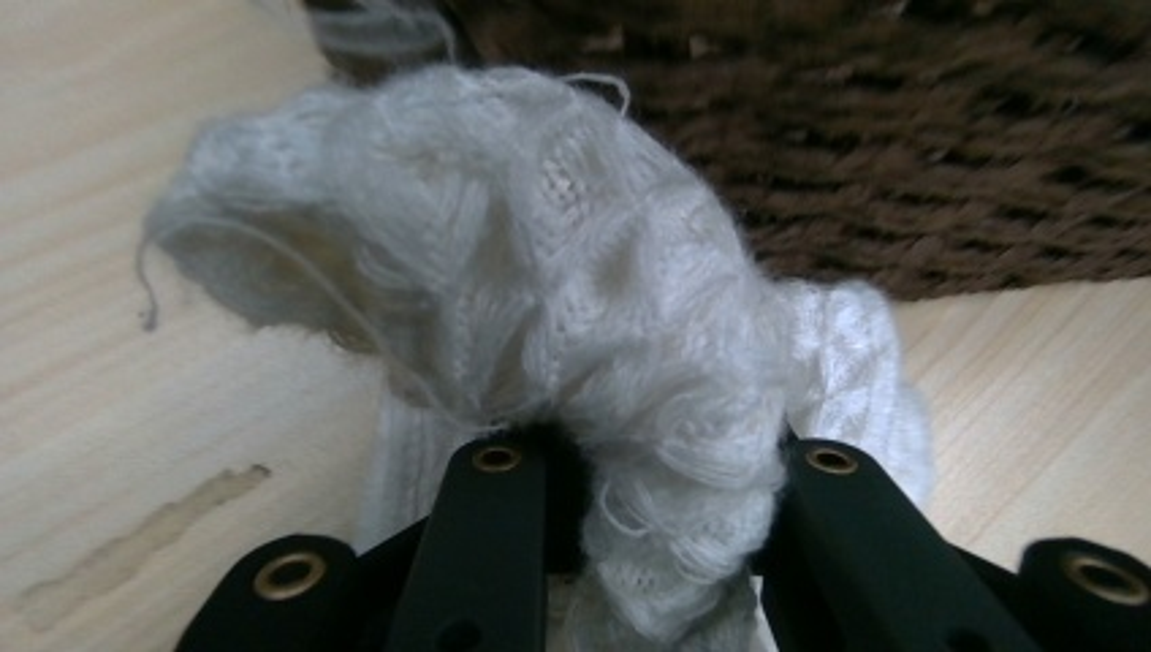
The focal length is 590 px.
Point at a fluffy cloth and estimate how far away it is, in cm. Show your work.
Location: (446, 215)
Endpoints: (212, 125), (769, 517)
Apparent size = √((769 - 212)² + (517 - 125)²) = 681 px
Actual size ≈ 7.5 cm
Depth = focal length × actual size / apparent size = 590 × 7.5 / 681 = 6.5 cm
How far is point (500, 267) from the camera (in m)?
0.06
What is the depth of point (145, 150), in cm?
14.0
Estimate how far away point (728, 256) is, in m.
0.07
